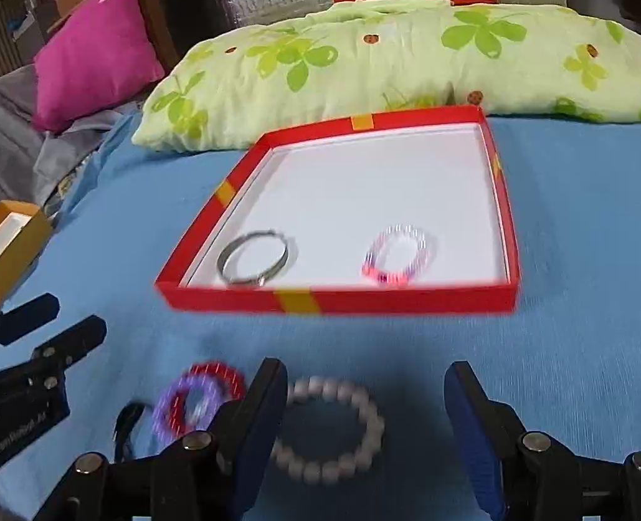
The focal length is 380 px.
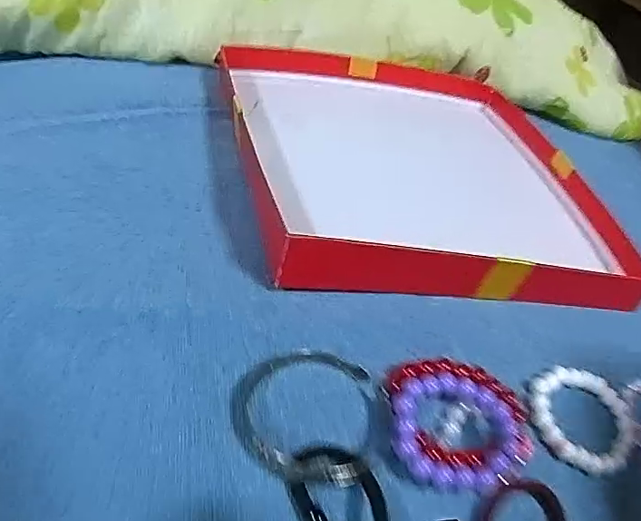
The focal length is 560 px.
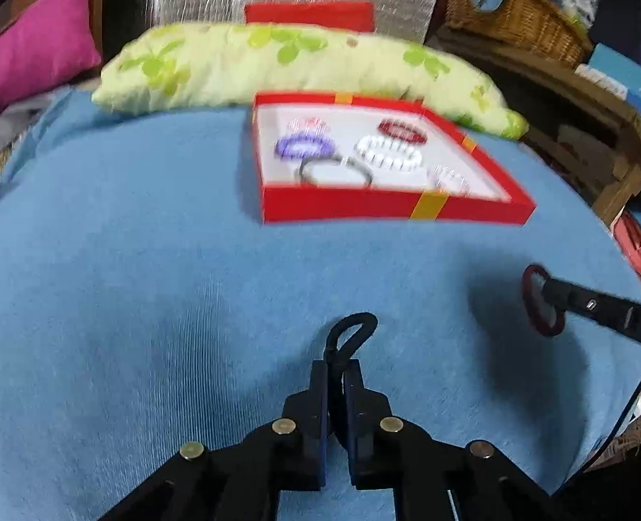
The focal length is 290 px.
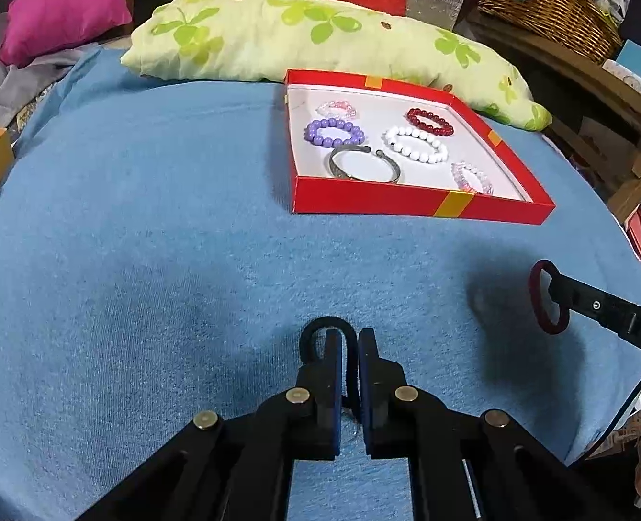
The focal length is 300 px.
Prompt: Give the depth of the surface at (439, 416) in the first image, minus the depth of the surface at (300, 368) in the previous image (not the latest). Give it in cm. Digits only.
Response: 4.6

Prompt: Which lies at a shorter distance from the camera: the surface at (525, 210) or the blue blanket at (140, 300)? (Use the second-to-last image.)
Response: blue blanket at (140, 300)

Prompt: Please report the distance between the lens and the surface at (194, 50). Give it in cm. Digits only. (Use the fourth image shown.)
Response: 31.1

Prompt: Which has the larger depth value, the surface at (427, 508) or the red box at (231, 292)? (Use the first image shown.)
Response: red box at (231, 292)

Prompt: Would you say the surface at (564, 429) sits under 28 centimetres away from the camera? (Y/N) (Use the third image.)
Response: Y.

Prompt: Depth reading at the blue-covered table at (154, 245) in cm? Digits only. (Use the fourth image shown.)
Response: 17.7

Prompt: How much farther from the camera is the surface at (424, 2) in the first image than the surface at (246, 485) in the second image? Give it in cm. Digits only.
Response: 42.7

